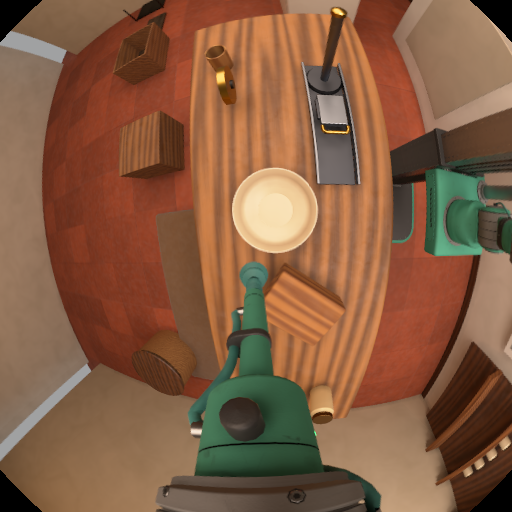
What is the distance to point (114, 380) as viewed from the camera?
7.578ft

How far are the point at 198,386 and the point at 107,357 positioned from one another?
1.849 meters

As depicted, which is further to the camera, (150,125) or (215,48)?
(150,125)

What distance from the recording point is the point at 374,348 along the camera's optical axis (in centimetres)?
158.9

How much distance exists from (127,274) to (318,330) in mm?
2055

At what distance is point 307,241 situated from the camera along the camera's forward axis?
0.578 m

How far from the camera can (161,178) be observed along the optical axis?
1.533m

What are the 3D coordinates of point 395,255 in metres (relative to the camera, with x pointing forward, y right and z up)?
(1.356, 1.130, 0.004)

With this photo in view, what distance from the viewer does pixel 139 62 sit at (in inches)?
39.13

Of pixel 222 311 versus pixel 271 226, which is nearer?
pixel 271 226

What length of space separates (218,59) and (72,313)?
13.442ft

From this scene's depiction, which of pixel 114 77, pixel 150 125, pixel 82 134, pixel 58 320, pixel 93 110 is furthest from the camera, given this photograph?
pixel 58 320

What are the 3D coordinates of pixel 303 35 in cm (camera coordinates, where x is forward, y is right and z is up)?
(38.3, 16.8, 77.9)

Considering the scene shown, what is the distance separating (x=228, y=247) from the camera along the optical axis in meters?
0.625

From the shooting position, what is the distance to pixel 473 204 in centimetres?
32.5

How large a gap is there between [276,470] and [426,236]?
786 mm

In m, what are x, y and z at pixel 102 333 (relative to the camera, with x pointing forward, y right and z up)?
(2.299, -2.366, -1.194)

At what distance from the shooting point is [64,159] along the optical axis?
1.694 meters

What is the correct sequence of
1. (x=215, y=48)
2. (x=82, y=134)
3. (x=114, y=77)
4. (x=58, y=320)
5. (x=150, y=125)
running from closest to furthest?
1. (x=215, y=48)
2. (x=150, y=125)
3. (x=114, y=77)
4. (x=82, y=134)
5. (x=58, y=320)

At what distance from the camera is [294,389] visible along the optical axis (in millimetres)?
64

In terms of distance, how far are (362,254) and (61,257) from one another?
3.757 meters

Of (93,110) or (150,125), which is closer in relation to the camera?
(150,125)

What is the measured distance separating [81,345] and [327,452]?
4493mm
